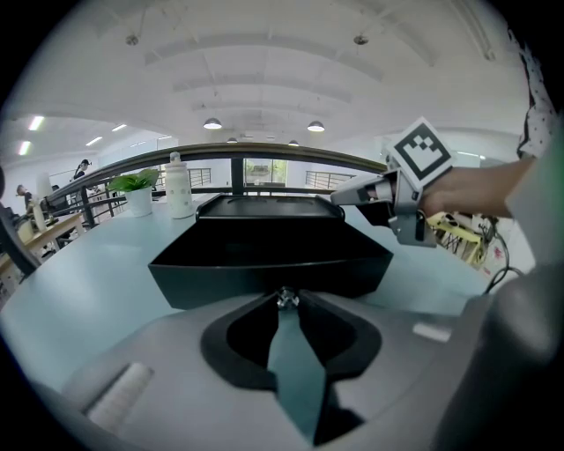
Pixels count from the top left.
In terms of distance from the camera, by what margin does the surface at x=262, y=106 exceed the surface at x=235, y=185 (centimeters)? No need to be exact. Write numbers in words.
Three hundred fifteen centimetres.

Say the depth of the surface at x=298, y=336. Give it in centimeters. No need to be exact. Write numbers in words.
Eleven centimetres.

How much deeper does the surface at x=360, y=118 sit in the image than the surface at x=264, y=148 (centimeters)? No need to be exact. Write numbers in words.
Two hundred seventy-three centimetres.

need distance the surface at x=360, y=118 to the surface at x=264, y=148
Give it in centimeters. No need to be exact. Write numbers in words.
Four hundred ninety centimetres.

Quick one: depth of the surface at x=382, y=302 (centimeters)? No need to be exact. Write numbers in words.
Fourteen centimetres.

Could you check if the surface at x=263, y=202 is closer to the camera than 16 centimetres? Write 1 for yes and 0 for no.
0

